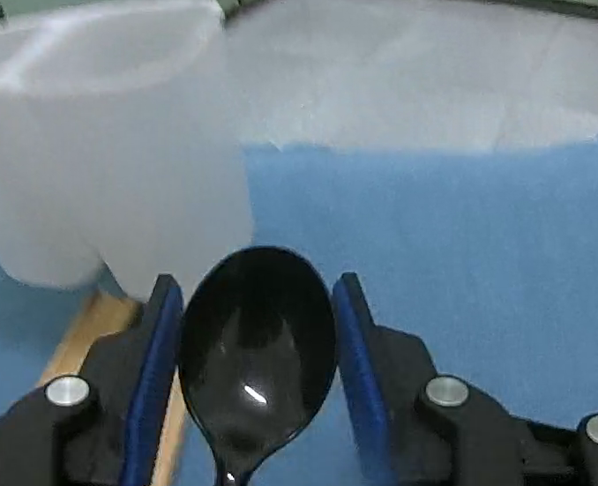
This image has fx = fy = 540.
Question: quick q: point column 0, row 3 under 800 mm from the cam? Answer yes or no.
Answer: No.

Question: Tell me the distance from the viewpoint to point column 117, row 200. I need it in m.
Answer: 0.205 m.

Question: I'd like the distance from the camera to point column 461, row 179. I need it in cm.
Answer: 30.0 cm.

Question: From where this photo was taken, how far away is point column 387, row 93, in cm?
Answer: 139.4 cm.

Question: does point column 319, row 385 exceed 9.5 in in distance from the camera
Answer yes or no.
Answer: No.

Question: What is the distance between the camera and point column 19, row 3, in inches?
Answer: 48.9 in.

